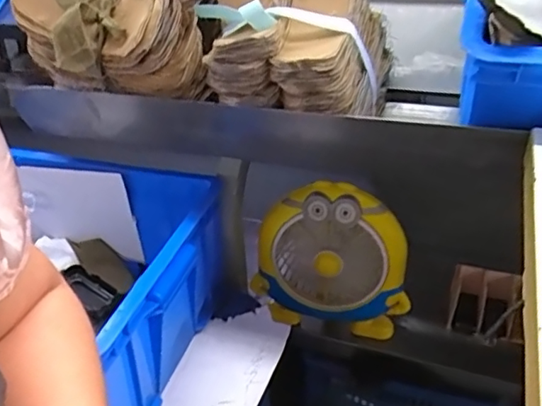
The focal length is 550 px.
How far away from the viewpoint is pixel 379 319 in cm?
94.0

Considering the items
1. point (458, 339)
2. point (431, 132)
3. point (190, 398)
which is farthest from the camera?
point (458, 339)

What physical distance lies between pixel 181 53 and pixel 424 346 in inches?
25.43

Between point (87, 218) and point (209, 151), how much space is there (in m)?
0.252

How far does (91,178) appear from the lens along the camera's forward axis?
80.3cm

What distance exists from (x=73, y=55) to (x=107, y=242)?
0.362 m

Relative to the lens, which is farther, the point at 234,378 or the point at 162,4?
the point at 234,378

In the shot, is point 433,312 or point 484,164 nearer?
point 484,164

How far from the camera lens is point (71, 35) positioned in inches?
22.94

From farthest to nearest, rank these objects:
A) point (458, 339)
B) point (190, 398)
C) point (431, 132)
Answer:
point (458, 339) > point (190, 398) > point (431, 132)

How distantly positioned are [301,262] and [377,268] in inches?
5.31

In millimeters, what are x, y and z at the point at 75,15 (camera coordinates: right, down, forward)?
(-207, -199, 573)

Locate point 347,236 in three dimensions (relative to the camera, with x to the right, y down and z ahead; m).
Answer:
(0.123, 0.055, 0.903)

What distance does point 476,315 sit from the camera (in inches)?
39.71

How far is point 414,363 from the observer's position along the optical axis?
0.913 m

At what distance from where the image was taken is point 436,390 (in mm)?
917

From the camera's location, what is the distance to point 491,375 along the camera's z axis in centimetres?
87.7

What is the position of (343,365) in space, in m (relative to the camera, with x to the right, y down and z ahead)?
(0.127, 0.284, 0.970)

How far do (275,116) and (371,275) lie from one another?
0.400m

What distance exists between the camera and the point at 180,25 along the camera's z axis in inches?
23.45

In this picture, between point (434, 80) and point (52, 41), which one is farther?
point (434, 80)

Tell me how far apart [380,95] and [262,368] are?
0.397 metres

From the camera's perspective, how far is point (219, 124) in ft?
2.180
